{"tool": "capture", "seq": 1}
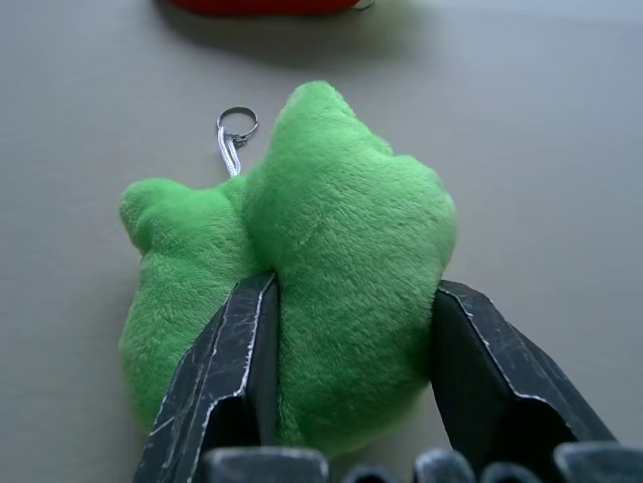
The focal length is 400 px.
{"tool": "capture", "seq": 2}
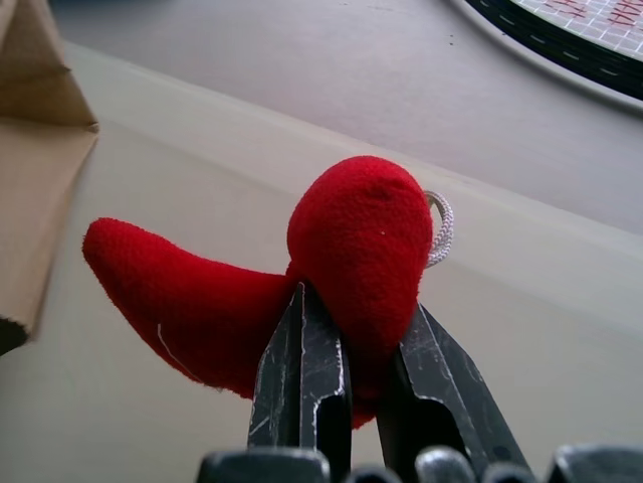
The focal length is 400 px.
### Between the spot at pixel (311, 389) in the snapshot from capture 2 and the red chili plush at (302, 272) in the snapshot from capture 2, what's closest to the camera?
spot at pixel (311, 389) in the snapshot from capture 2

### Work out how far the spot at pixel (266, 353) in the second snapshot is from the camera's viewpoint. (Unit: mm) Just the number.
68

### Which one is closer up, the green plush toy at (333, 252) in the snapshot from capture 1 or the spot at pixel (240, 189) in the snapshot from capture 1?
green plush toy at (333, 252) in the snapshot from capture 1

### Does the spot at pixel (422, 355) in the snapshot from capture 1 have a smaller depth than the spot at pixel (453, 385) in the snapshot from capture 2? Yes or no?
no

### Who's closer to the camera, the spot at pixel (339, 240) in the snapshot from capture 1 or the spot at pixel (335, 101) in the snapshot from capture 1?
spot at pixel (339, 240) in the snapshot from capture 1

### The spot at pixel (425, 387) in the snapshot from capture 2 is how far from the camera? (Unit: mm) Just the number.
61

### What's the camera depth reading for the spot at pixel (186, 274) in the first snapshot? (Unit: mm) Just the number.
100

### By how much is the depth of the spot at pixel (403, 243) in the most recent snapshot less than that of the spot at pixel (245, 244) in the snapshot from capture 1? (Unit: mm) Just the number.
32

